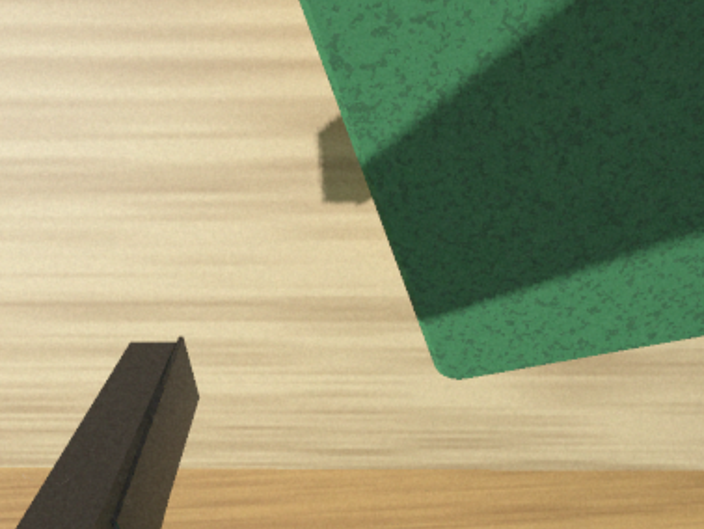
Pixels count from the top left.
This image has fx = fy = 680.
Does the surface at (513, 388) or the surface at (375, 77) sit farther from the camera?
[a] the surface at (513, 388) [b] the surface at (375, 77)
a
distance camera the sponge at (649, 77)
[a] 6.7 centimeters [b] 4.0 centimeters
a
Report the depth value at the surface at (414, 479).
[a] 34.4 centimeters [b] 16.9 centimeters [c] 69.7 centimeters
b
